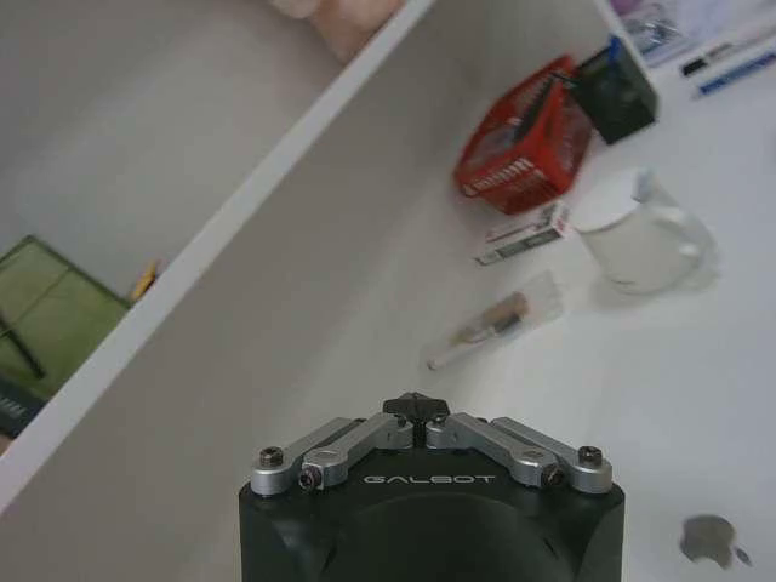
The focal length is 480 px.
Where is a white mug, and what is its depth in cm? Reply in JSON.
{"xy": [648, 243], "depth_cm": 43.1}
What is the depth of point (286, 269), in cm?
60.6
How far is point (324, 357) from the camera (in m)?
0.616
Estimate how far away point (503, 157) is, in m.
0.678
